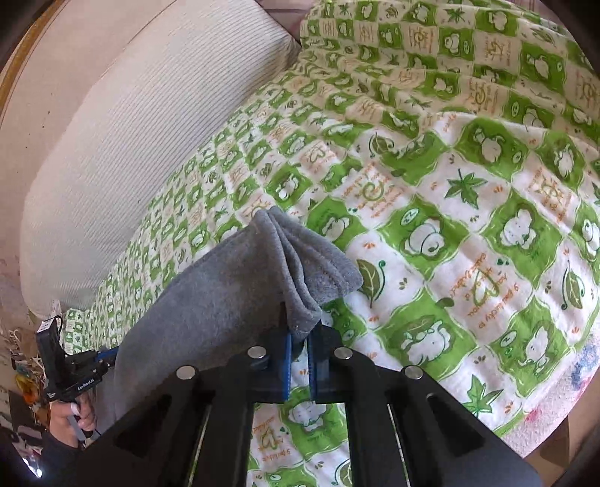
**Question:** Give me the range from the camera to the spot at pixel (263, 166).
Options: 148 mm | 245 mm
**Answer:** 245 mm

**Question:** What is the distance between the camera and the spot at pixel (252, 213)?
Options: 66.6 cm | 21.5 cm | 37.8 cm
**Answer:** 21.5 cm

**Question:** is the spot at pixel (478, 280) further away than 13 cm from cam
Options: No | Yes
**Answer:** No

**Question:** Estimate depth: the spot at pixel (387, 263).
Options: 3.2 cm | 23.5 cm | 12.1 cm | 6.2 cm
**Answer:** 12.1 cm

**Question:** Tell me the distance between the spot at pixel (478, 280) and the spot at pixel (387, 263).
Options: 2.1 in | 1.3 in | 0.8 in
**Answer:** 2.1 in

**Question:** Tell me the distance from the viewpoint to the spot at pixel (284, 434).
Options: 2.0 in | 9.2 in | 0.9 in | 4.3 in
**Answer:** 4.3 in

